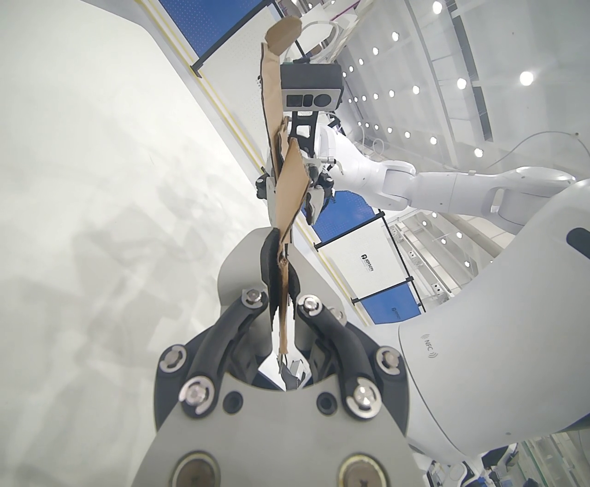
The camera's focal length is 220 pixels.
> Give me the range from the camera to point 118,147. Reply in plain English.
From the lens, point 118,147 is about 27.5cm away.
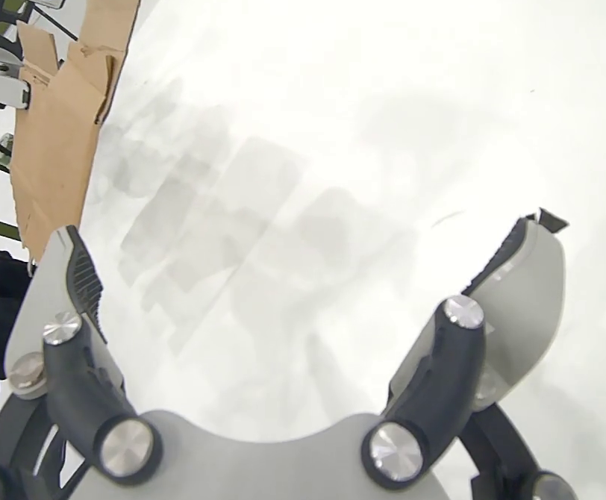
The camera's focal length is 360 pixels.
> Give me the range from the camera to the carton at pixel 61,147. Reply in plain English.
From the lens, the carton at pixel 61,147 is about 22.1cm away.
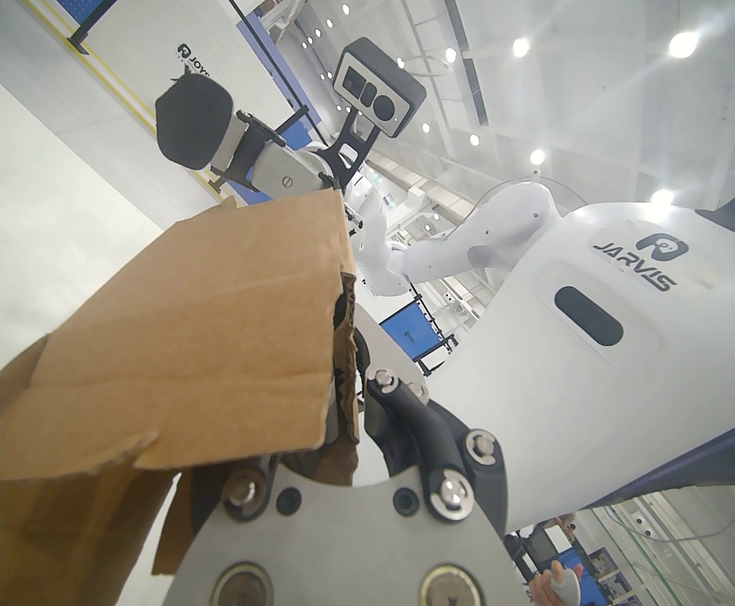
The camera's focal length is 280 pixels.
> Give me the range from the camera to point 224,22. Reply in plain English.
From the lens, point 224,22 is about 184.7cm away.
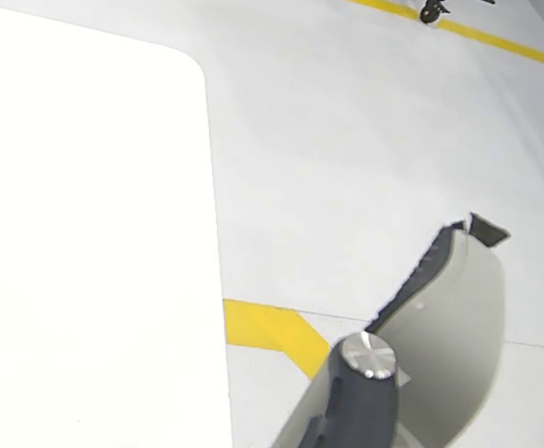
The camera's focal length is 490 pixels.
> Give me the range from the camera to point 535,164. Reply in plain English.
From the lens, point 535,164 is about 192.2cm away.
